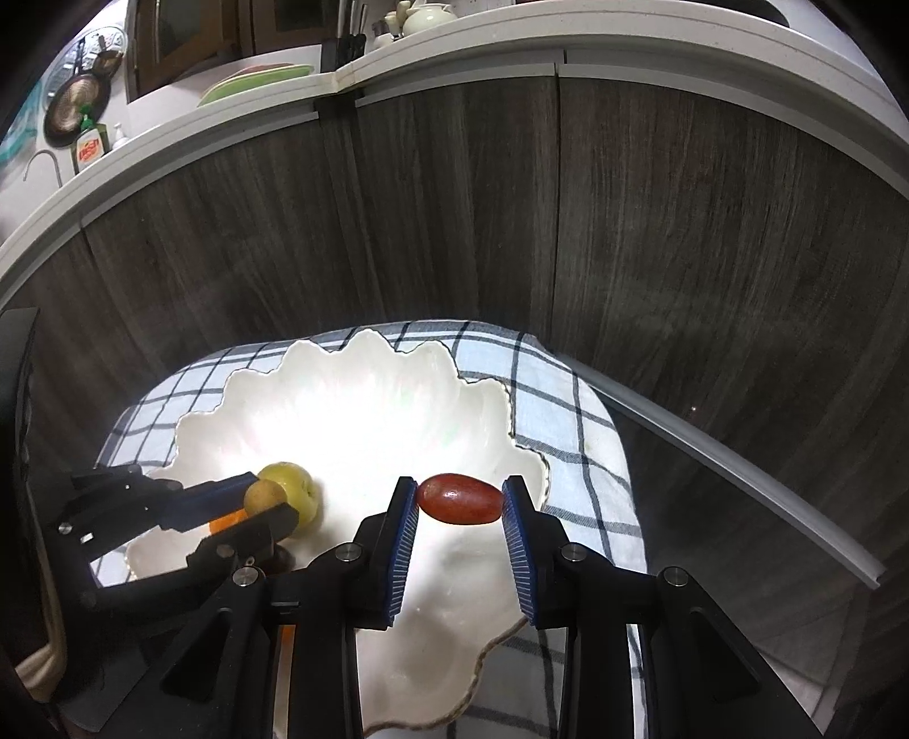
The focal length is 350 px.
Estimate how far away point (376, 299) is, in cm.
67.2
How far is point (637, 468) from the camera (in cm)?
39.9
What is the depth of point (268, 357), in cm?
37.8
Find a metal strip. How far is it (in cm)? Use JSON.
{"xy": [733, 461], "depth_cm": 28.4}
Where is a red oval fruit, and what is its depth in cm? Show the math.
Pixel: (459, 505)
Edge pixels: (455, 525), (463, 475)
Apparent span = sqrt((463 - 455)^2 + (525 - 475)^2) = 51 px
True span: about 1.7 cm
Depth = focal length * true span / apparent span = 350 * 1.7 / 51 = 11.7 cm
